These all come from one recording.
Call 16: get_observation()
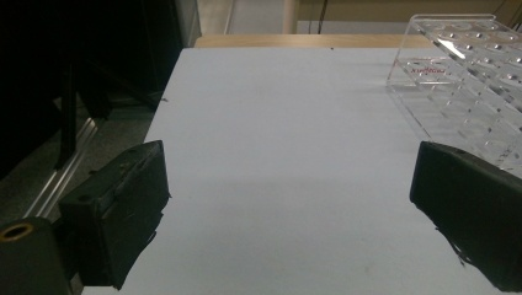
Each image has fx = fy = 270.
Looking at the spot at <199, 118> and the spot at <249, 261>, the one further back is the spot at <199, 118>.
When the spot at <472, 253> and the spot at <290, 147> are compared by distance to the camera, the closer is the spot at <472, 253>.
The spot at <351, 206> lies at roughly 17.9 centimetres from the camera.
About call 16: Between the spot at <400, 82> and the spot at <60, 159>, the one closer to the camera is the spot at <400, 82>.
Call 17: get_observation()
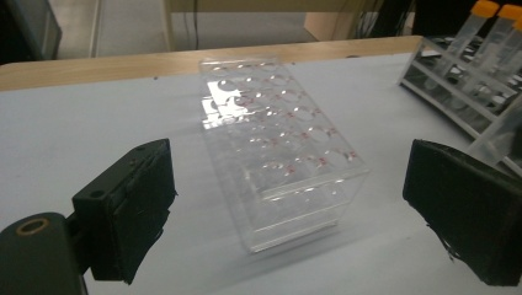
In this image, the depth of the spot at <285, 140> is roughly 18.7 centimetres.
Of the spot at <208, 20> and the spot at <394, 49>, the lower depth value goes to the spot at <394, 49>.
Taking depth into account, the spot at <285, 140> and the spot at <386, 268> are 12.7 centimetres apart.
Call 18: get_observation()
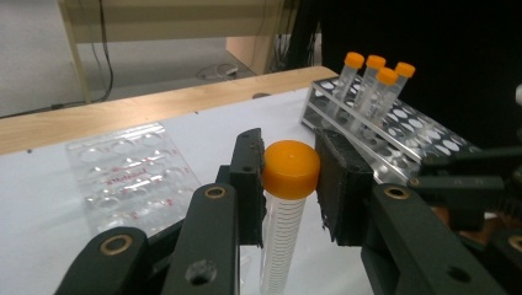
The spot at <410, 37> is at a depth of 106.6 centimetres.
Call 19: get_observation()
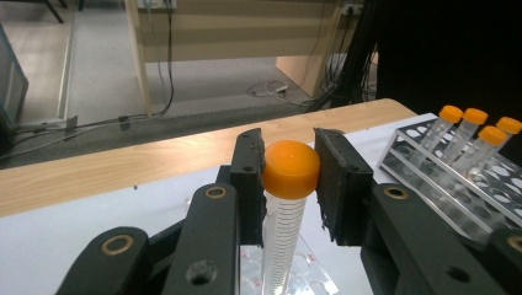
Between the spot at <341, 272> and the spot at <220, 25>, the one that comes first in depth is the spot at <341, 272>.
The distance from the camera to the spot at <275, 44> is 160.6 centimetres.
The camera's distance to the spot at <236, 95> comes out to 191.8 centimetres.
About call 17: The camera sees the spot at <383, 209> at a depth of 23.9 centimetres.
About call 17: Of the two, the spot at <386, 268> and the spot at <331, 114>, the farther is the spot at <331, 114>.
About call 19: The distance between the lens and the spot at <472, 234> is 31.0 centimetres.
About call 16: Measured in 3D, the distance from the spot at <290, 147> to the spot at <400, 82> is 16.6 centimetres.
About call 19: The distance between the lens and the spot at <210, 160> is 40.7 centimetres.
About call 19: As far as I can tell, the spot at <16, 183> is 32.9 centimetres from the camera.
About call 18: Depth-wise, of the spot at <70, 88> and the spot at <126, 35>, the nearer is the spot at <126, 35>.
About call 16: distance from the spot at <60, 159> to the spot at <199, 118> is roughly 115.0 centimetres
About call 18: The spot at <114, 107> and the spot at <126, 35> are 114.3 centimetres apart.
